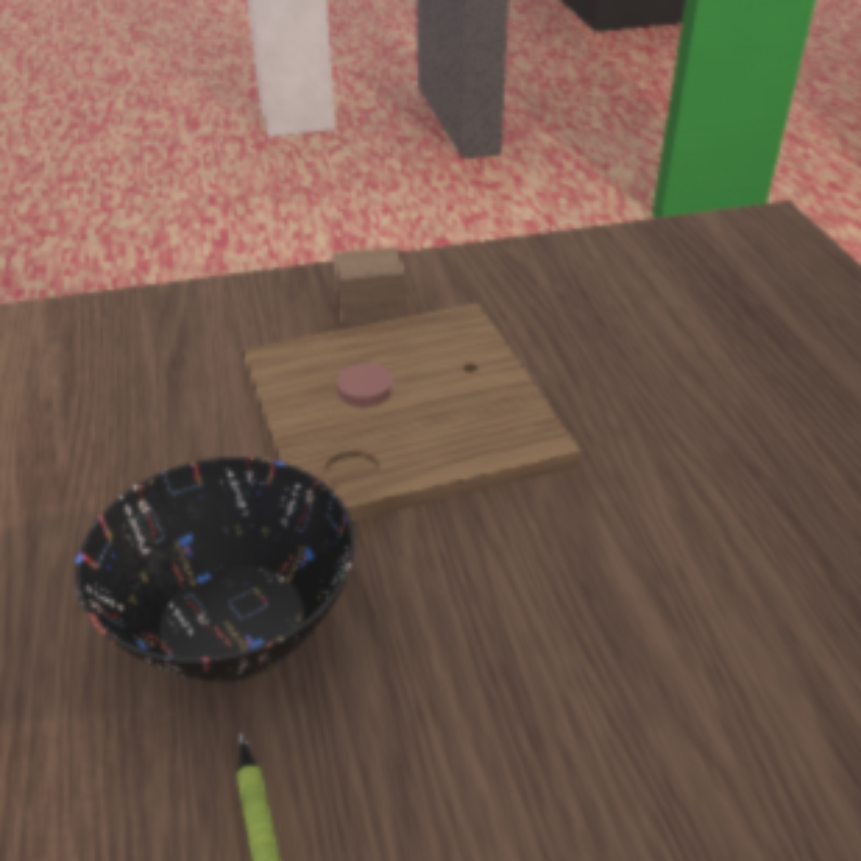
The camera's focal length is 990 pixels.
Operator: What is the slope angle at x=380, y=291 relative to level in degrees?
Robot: 89°
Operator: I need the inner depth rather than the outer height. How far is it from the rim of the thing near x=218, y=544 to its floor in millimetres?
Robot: 50mm
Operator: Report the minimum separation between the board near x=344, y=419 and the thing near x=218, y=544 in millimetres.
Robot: 22mm
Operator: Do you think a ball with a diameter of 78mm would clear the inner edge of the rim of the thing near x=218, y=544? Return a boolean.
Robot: true
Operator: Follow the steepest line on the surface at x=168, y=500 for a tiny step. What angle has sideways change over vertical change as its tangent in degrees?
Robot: 24°
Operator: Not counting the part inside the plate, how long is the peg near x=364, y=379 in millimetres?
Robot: 8mm
